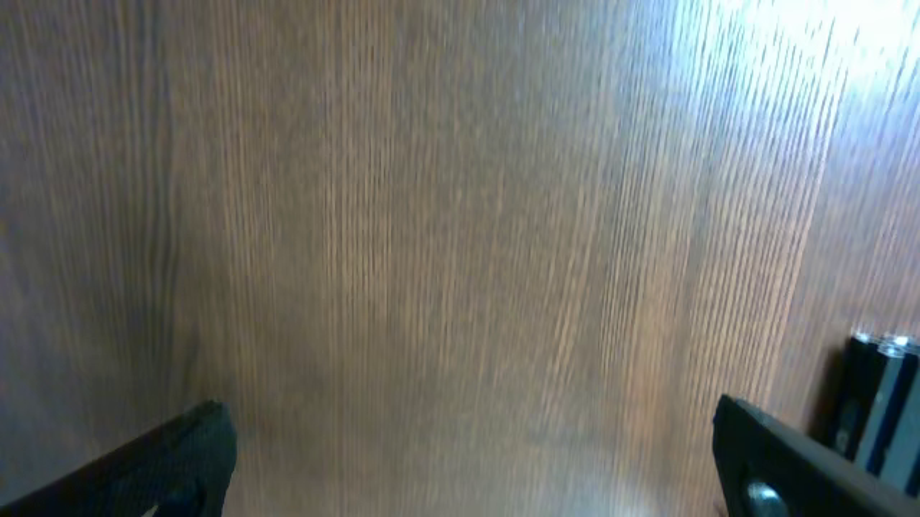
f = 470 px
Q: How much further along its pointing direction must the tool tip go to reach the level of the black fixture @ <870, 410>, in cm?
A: 9.3 cm
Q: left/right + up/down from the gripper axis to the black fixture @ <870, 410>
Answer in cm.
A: right: 18.9 cm / down: 8.0 cm
